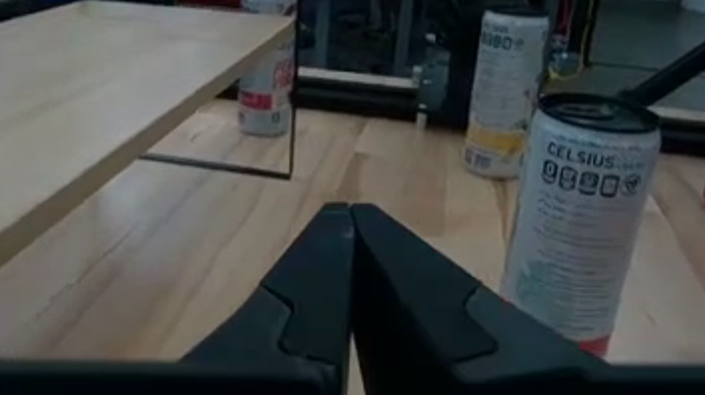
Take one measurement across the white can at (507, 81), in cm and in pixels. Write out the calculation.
Real size ≈ 15.6 cm
Opposite edges: (493, 175), (518, 10)
Size in the image = √((518 − 493)² + (175 − 10)²) = 167 px
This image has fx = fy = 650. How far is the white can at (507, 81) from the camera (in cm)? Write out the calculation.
Depth = focal length × real size ÷ size in the image = 650 × 15.6 ÷ 167 = 60.7 cm
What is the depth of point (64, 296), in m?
0.411
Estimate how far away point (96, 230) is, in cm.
48.9
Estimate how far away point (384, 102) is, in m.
0.771
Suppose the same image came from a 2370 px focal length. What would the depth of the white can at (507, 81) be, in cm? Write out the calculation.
Depth = focal length × real size ÷ size in the image = 2370 × 15.6 ÷ 167 = 221.4 cm
